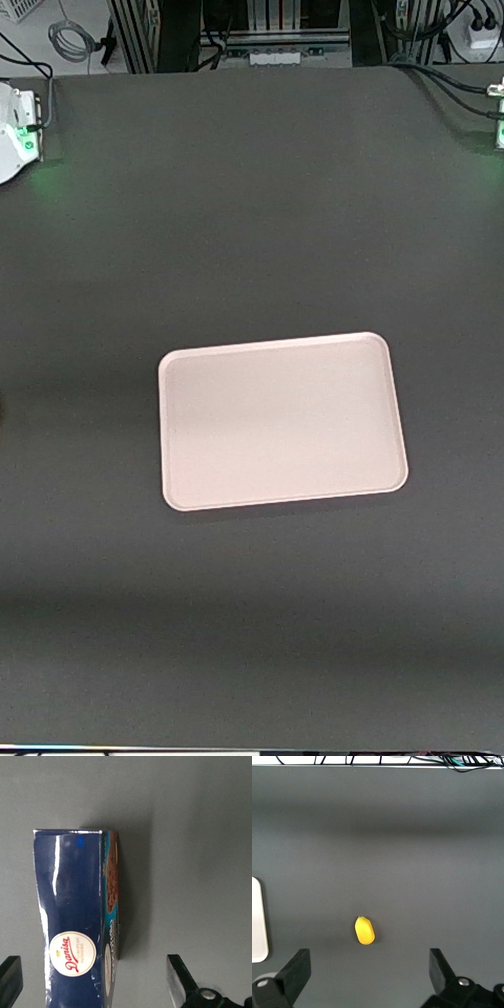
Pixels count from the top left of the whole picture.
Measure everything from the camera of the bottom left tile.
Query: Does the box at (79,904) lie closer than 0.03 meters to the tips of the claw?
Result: no
